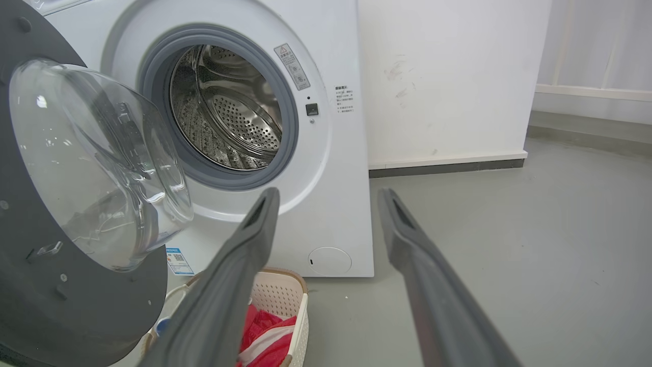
Q1. The spot at (449, 91) further away than the spot at (535, 324)?
A1. Yes

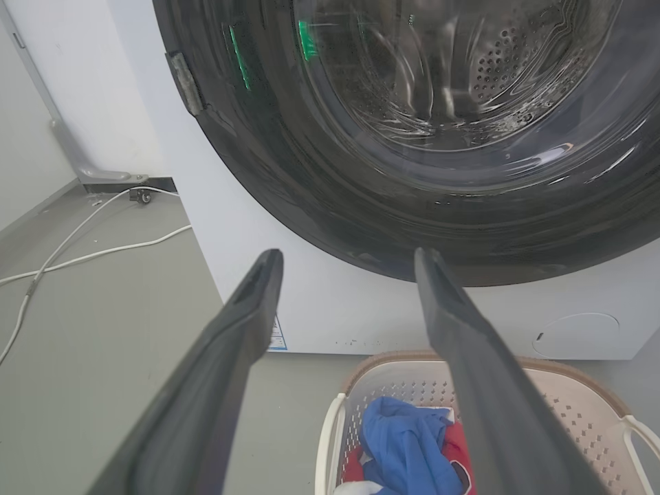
Q2. The spot at (18, 78) further away than the spot at (267, 73)?
A2. Yes

